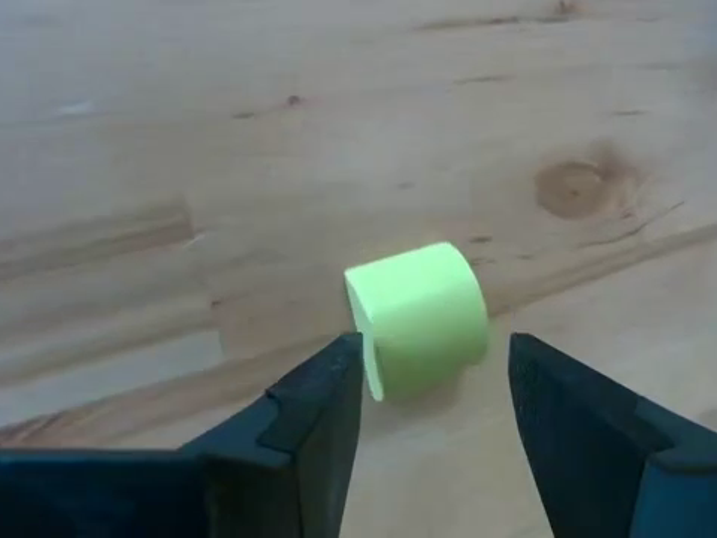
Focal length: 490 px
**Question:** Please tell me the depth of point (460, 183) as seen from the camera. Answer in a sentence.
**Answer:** I'd say 127 millimeters.

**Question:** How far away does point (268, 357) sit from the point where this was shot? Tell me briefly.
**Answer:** Estimated at 119 millimeters.

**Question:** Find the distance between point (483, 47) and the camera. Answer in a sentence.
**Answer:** It's about 123 millimeters away.

